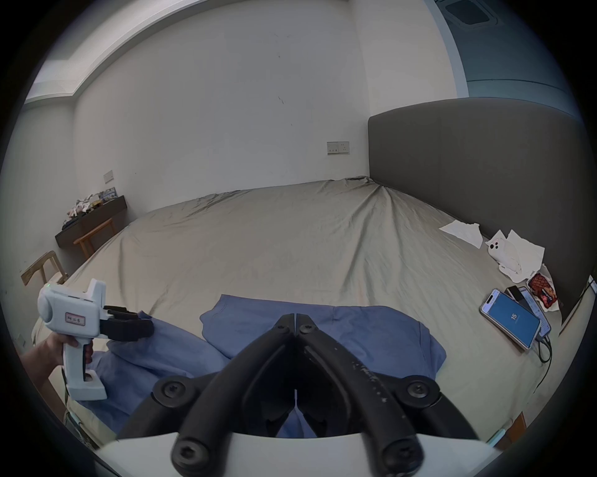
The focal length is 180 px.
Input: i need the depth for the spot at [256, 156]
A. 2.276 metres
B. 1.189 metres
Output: B
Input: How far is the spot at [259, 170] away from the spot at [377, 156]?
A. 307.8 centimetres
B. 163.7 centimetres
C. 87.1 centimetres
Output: C
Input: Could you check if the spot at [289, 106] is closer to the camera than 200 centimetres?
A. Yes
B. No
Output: A
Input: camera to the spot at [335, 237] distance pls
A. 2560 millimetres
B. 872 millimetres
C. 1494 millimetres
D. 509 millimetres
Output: D
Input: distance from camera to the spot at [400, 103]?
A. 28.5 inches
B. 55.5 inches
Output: A
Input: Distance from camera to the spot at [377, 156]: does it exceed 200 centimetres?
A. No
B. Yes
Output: A
